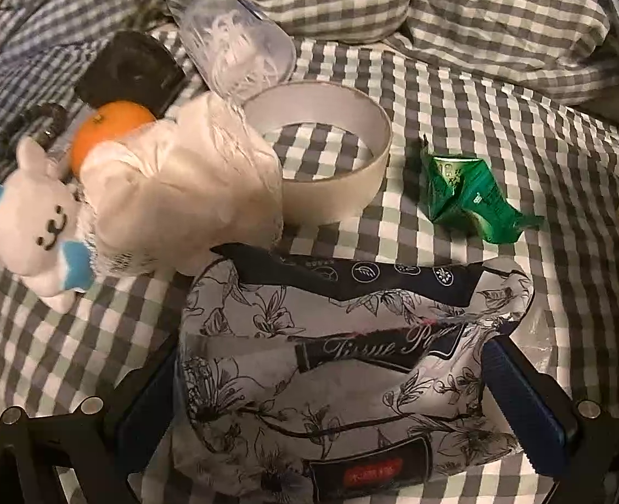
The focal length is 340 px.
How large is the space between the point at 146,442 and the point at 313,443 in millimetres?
47

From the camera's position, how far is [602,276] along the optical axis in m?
0.144

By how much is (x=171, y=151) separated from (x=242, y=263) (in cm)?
4.9

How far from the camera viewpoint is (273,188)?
4.60 inches

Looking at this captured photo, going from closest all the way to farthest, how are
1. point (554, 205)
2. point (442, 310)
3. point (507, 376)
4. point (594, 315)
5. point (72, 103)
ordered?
point (507, 376) < point (442, 310) < point (594, 315) < point (554, 205) < point (72, 103)

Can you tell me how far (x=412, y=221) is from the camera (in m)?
0.162

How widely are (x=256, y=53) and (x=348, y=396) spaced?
0.680 feet

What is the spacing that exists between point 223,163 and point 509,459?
15.8 cm

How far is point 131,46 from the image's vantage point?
0.564 ft

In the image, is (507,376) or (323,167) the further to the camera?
(323,167)

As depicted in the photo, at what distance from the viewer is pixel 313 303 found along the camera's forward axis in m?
0.098

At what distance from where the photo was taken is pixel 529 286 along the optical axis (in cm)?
9.8

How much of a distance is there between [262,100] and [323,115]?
0.040 m

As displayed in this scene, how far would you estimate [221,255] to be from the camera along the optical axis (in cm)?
10.3

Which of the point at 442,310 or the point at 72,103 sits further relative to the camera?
the point at 72,103

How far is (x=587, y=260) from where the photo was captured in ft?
0.494

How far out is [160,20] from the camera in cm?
29.1

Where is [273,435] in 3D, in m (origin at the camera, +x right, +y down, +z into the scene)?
(-0.011, 0.053, 0.088)

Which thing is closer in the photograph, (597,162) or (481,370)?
(481,370)

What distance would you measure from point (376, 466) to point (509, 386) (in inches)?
1.78

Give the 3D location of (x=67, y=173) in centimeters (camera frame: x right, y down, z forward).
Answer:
(-15.4, -4.6, 17.0)

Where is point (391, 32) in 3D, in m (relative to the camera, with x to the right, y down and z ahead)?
(0.070, -0.198, 0.254)

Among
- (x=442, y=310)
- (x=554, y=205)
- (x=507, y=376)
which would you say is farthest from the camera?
(x=554, y=205)
